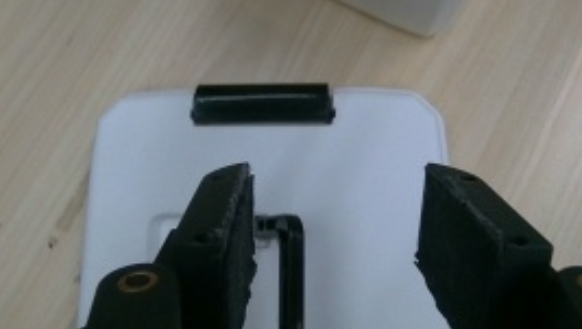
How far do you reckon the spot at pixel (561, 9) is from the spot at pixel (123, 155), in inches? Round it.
10 inches
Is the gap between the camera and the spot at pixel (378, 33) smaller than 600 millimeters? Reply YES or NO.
YES
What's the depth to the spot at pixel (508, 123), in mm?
248 millimeters
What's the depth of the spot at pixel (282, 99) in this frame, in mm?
232 millimeters
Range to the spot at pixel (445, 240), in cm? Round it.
9 centimeters
